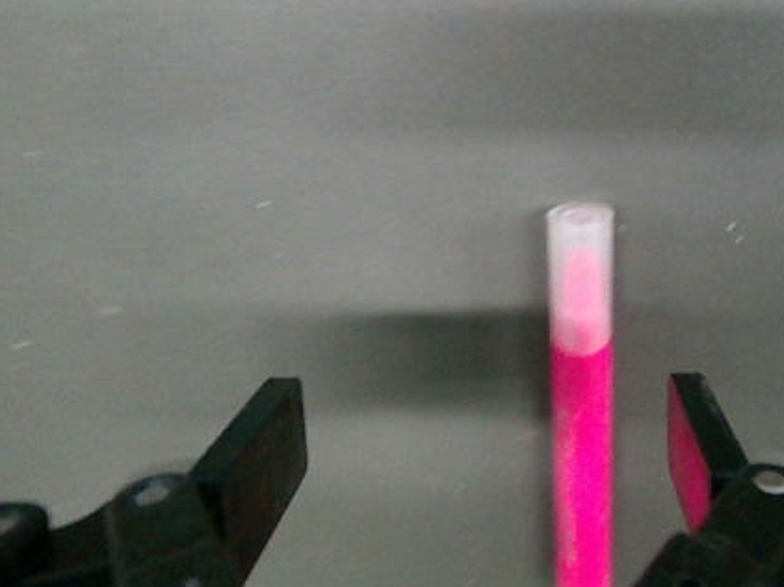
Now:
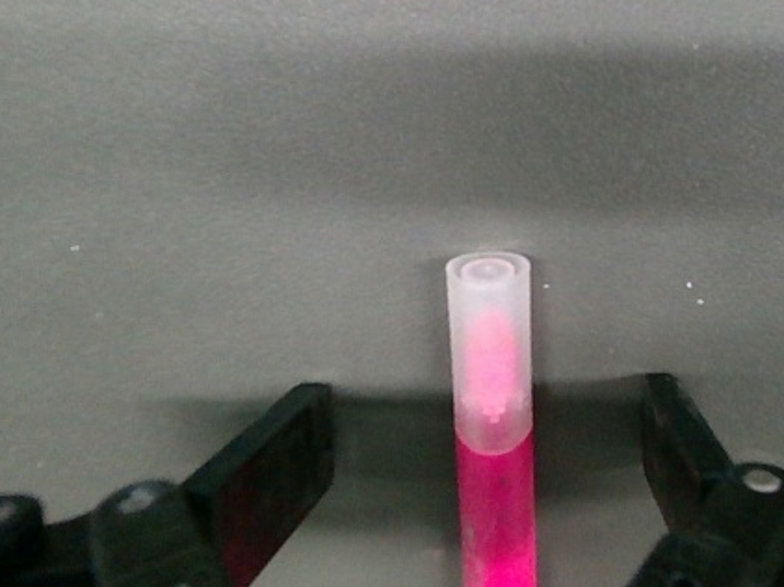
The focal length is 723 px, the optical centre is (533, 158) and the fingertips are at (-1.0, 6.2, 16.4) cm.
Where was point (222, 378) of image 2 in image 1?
[354, 298]
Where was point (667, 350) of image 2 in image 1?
[713, 279]
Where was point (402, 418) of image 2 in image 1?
[508, 329]
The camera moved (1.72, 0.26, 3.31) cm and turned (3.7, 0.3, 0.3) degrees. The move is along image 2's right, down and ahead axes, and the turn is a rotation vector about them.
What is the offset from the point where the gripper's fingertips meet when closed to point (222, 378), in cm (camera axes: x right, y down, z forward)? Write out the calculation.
In image 1: (354, 298)
Lens distortion: small
Corrected for the turn = (354, 298) rotated by (-3.7, -0.3, -0.3) degrees = (348, 348)
Disparity in x = 348 - 222 = 126 px
Pixels from centre = 348 - 533 = -185 px
Depth = (focal length × move right - pixels from centre × move ahead) / disparity = (723 × 1.72 - (-185) × 3.31) / 126 = (1243.56 - (-612.35)) / 126 = 1855.91 / 126 = 14.7 cm
Right of the camera = (x - centre x) × depth / focal length = (222 - 533) × 14.7 / 723 = -6.3 cm
Down from the camera = (y - centre y) × depth / focal length = (378 - 158) × 14.7 / 723 = 4.5 cm
Offset = (right, down, depth) - fingertips = (-6.3, 4.5, 14.7) - (-1.0, 6.2, 16.4) = (-5.3, -1.7, -1.7) cm
Between the fingers? no
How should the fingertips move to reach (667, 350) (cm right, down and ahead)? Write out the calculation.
In image 1: (713, 279)
Lens distortion: small
Corrected for the turn = (713, 279) rotated by (-3.7, -0.3, -0.3) degrees = (712, 326)
Disparity in x = 712 - 667 = 45 px
Pixels from centre = 712 - 533 = 179 px
Depth = (focal length × move right - pixels from centre × move ahead) / disparity = (723 × 1.72 - 179 × 3.31) / 45 = (1243.56 - 592.49) / 45 = 651.07 / 45 = 14.5 cm
Right of the camera = (x - centre x) × depth / focal length = (667 - 533) × 14.5 / 723 = 2.7 cm
Down from the camera = (y - centre y) × depth / focal length = (350 - 158) × 14.5 / 723 = 3.9 cm
Offset = (right, down, depth) - fingertips = (2.7, 3.9, 14.5) - (-1.0, 6.2, 16.4) = (3.7, -2.3, -1.9) cm
Between the fingers? no
